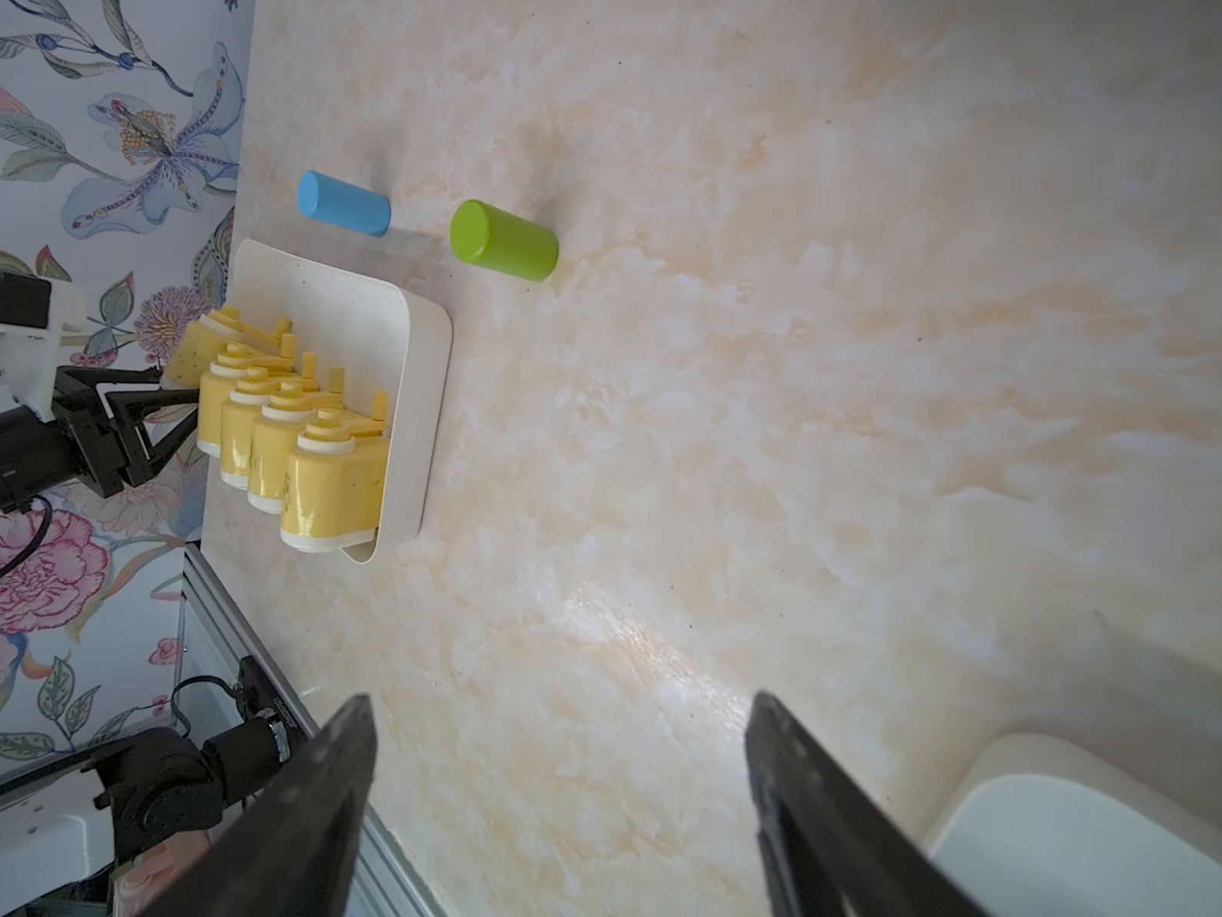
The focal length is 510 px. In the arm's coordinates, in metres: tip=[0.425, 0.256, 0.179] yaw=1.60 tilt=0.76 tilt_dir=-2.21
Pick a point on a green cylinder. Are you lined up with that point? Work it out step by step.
Green cylinder: pixel (502, 243)
Spot straight below the gripper: (785, 558)
Error right in the image ~ -0.127 m
Error up in the image ~ 0.142 m
Image right, in the arm's axes = (cos(yaw), sin(yaw)) = (cos(1.60), sin(1.60)) = (-0.029, 1.000)
Image up, in the arm's axes = (-sin(yaw), cos(yaw)) = (-1.000, -0.029)
Move = error right * image right + error up * image up = -0.127 * (-0.029, 1.000) + 0.142 * (-1.000, -0.029) = (-0.138, -0.131) m
Goal = tip + move = (0.425, 0.256) + (-0.138, -0.131) = (0.287, 0.125) m
Distance to move = sqrt((-0.138)**2 + (-0.131)**2) = 0.190 m
Lined up (within 0.02 m)? 0.190 >= 0.02, so no
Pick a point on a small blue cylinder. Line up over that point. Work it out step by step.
Small blue cylinder: pixel (334, 202)
Spot straight below the gripper: (785, 558)
Error right in the image ~ -0.287 m
Error up in the image ~ 0.199 m
Image right, in the arm's axes = (cos(yaw), sin(yaw)) = (cos(1.60), sin(1.60)) = (-0.029, 1.000)
Image up, in the arm's axes = (-sin(yaw), cos(yaw)) = (-1.000, -0.029)
Move = error right * image right + error up * image up = -0.287 * (-0.029, 1.000) + 0.199 * (-1.000, -0.029) = (-0.191, -0.293) m
Goal = tip + move = (0.425, 0.256) + (-0.191, -0.293) = (0.234, -0.037) m
Distance to move = sqrt((-0.191)**2 + (-0.293)**2) = 0.350 m
Lined up to begin with (within 0.02 m)? 0.350 >= 0.02, so no
